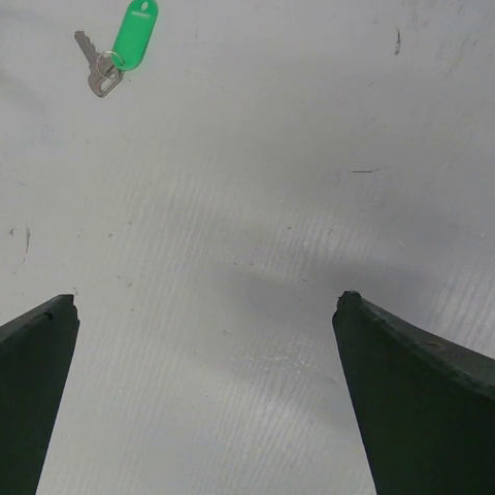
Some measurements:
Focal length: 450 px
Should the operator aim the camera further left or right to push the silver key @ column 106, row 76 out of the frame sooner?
Right
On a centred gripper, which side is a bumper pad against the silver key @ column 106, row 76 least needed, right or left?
Right
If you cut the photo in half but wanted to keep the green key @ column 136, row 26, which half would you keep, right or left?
Left
